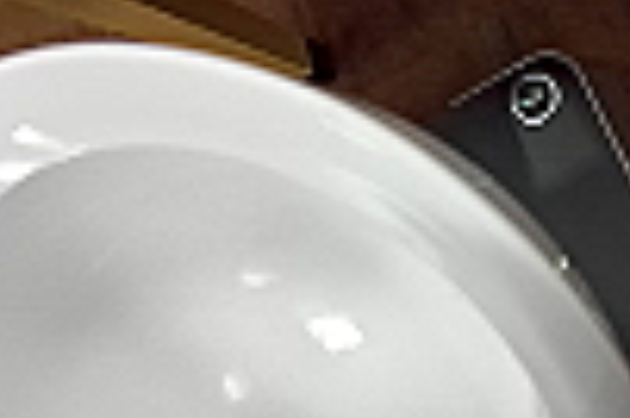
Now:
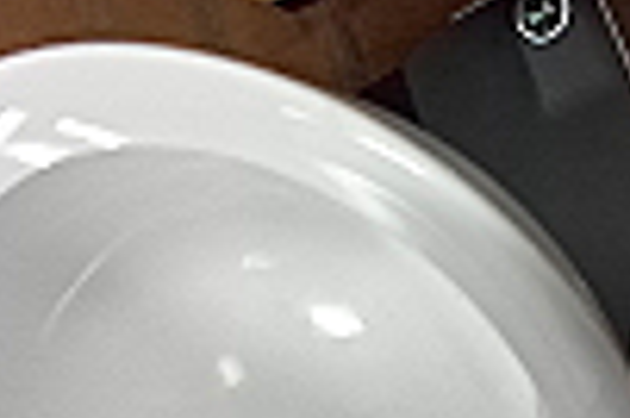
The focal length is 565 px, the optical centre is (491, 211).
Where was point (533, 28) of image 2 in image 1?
[525, 110]
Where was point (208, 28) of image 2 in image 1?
hidden
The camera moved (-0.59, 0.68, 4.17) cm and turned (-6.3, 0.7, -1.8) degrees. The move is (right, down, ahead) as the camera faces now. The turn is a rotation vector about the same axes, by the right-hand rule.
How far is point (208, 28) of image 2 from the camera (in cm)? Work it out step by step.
Match in image 1: hidden, so can't triangulate
Estimated depth ≈ 113.0 cm
